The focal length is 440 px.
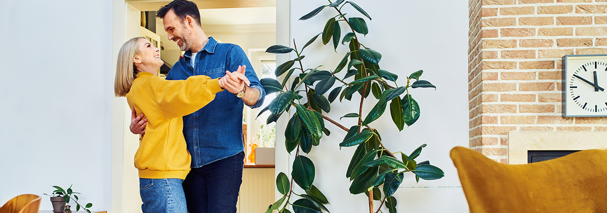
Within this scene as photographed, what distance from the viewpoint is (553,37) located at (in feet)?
7.96

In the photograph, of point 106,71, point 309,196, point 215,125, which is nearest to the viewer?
point 215,125

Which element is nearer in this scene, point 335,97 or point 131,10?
point 335,97

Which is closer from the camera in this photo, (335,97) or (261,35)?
(335,97)

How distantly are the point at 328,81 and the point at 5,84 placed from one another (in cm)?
247

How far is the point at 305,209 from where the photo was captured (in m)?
2.40

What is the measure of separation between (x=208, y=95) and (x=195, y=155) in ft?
1.33

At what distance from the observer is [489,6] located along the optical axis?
97.3 inches

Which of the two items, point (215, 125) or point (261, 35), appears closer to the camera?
point (215, 125)

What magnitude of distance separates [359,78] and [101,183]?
1948mm

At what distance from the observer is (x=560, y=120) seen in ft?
7.84

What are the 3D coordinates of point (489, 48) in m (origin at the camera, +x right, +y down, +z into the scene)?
(1.04, -0.32, 2.46)

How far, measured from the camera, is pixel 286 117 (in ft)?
8.99

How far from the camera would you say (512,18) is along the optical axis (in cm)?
247

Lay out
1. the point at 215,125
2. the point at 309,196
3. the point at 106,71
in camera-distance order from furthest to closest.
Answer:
the point at 106,71 → the point at 309,196 → the point at 215,125

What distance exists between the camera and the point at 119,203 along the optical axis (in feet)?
9.93

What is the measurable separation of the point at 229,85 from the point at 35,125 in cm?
227

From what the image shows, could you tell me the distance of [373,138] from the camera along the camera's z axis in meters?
2.39

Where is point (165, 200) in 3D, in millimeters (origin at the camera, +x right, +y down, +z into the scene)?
(-554, 377, 1773)

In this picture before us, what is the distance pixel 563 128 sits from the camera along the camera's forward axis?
238 cm

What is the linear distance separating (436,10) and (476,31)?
0.30m

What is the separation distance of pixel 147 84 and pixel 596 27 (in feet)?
7.64

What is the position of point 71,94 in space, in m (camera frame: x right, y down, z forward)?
(-1.66, -0.09, 3.16)
